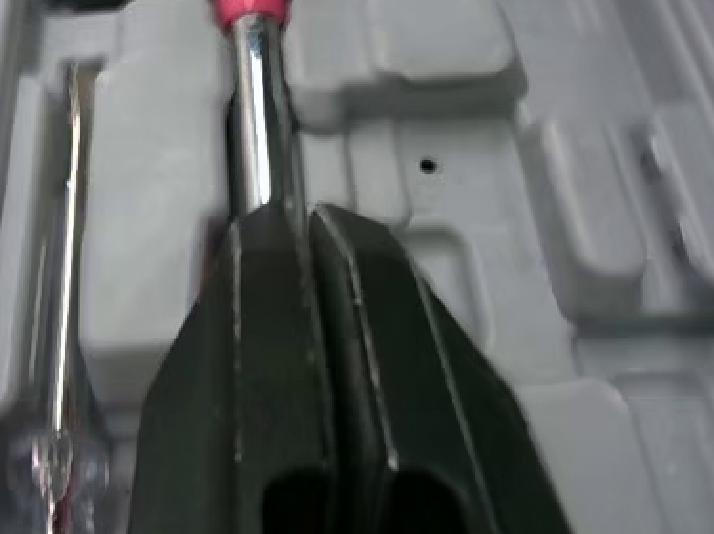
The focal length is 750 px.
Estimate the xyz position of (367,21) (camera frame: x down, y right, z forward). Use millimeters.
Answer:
(-38, 2, 116)

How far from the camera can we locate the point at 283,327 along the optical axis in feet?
0.22

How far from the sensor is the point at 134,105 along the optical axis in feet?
0.35

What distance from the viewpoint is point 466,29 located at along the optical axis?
116 millimetres

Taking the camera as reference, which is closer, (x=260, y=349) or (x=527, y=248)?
(x=260, y=349)

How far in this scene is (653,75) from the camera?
0.391 ft

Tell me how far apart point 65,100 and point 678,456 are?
0.10 metres

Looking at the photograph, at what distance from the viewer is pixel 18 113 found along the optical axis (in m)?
0.10

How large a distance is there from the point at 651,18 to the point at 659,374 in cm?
5.3

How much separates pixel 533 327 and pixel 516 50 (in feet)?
0.14

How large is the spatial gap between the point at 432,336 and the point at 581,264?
0.04m

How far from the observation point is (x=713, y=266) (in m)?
0.10

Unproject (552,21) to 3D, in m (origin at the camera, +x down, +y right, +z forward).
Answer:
(-0.041, 0.033, 0.128)

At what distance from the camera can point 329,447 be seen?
0.06m

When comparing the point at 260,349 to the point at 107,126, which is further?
the point at 107,126

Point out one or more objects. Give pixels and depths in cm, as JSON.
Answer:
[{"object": "thin screwdriver", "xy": [62, 332], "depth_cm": 9.7}]

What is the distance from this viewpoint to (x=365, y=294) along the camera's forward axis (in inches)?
2.79

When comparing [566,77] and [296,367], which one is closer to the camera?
[296,367]
